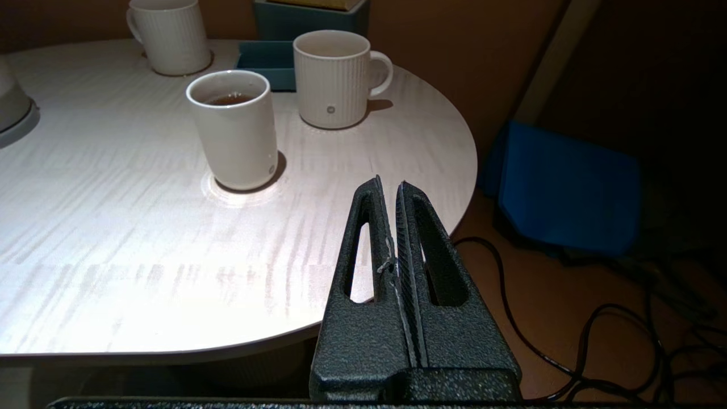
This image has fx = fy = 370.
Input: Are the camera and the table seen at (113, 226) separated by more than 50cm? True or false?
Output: false
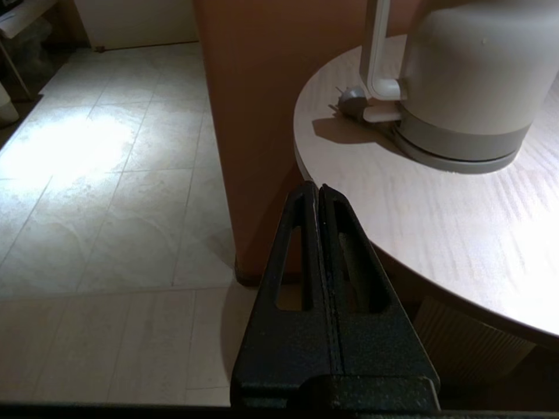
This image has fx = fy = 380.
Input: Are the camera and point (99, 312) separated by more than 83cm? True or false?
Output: true
